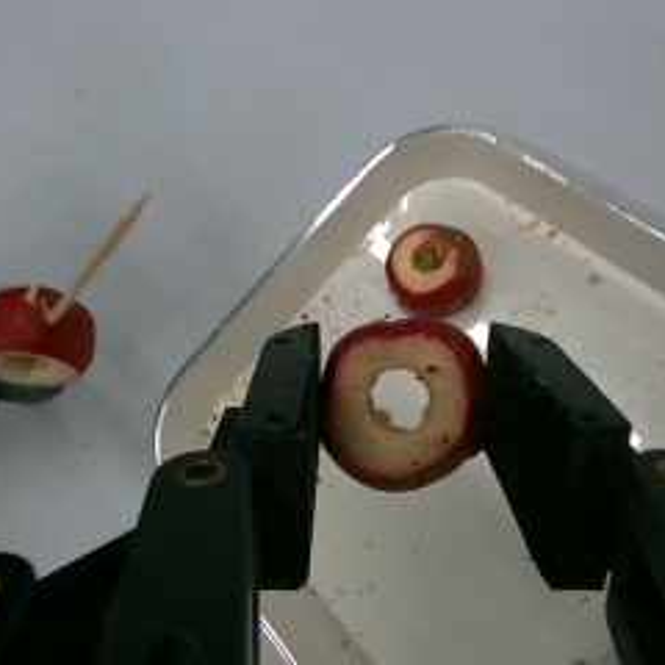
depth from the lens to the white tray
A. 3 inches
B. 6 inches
B.
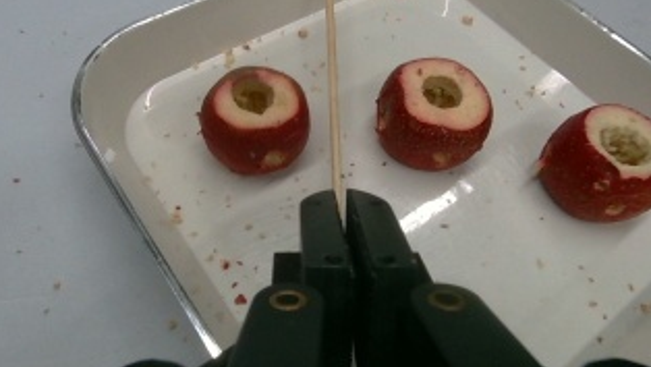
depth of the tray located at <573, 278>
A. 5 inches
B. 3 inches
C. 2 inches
A.
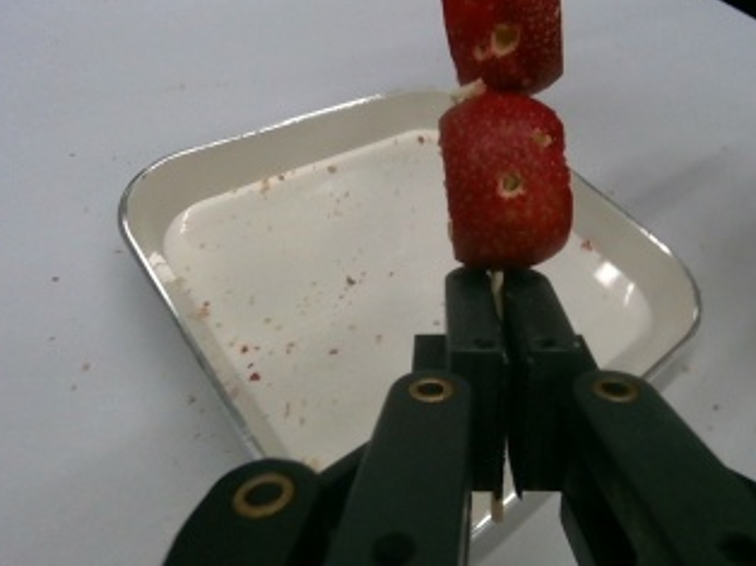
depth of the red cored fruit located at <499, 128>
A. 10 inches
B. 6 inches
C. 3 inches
C.
